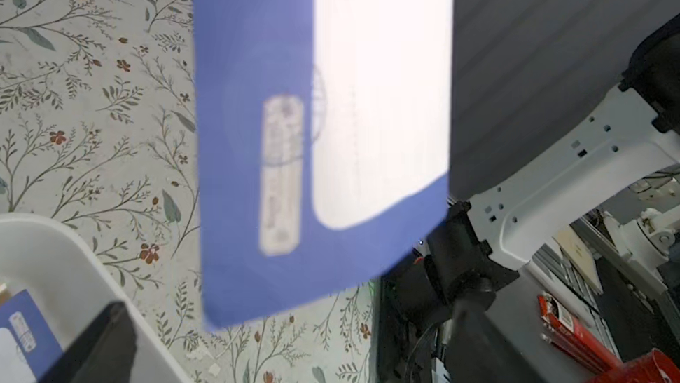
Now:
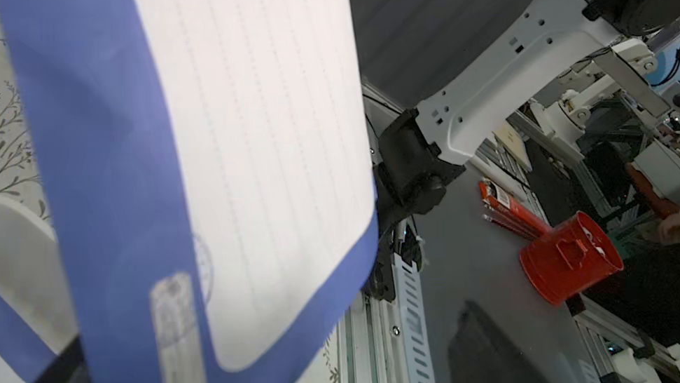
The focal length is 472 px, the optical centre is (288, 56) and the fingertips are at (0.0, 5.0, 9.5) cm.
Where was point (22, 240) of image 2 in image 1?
[74, 269]
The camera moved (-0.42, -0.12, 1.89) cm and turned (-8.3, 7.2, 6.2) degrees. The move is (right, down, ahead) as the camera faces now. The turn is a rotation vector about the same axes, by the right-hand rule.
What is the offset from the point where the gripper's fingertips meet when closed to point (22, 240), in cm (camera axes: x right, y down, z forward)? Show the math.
In image 1: (74, 269)
Lens distortion: small, but non-square pixels can throw off triangulation
Estimated depth ≈ 28.9 cm
Right of the camera ≈ -16.3 cm
Down from the camera ≈ 10.5 cm
Offset = (right, down, depth) - fingertips = (-16.3, 10.5, 28.9) - (0.0, 5.0, 9.5) = (-16.3, 5.5, 19.4) cm
Would the fingertips close on that exact spot? no
